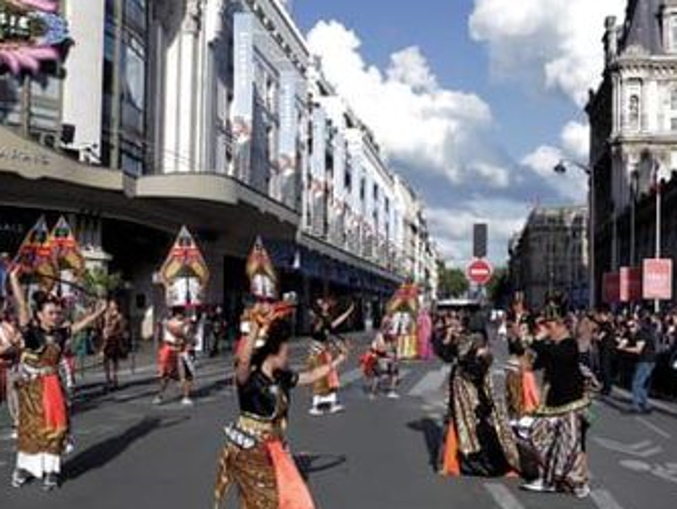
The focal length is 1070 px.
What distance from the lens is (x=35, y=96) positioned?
33.2m

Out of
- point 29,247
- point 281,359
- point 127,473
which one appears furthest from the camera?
point 29,247

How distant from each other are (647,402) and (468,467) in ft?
32.7

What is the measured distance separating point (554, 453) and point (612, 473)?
70.6 inches

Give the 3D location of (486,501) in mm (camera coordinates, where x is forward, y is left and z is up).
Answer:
(9614, -1327, -2207)

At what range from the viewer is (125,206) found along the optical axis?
36.2 metres

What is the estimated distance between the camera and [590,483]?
10815 millimetres

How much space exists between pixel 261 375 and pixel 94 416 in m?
10.1

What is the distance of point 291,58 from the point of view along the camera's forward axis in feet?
213

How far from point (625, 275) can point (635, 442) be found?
36130 mm

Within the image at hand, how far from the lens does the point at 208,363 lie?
112ft

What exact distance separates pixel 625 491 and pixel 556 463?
83 cm

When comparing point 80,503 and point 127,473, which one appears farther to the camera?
point 127,473

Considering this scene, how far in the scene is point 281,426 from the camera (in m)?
7.39

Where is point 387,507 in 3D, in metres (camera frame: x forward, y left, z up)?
(9.11, -0.41, -2.14)

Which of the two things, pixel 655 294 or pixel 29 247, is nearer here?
pixel 29 247

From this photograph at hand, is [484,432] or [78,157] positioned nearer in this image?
[484,432]

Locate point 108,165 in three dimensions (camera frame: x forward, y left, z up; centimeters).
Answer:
(3631, 774, 298)

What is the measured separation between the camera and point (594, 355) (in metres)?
28.3

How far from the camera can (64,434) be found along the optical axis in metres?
9.89

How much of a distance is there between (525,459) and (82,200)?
2546 centimetres

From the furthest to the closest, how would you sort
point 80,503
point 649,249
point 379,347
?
point 649,249 → point 379,347 → point 80,503

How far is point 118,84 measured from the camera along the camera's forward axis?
37141mm
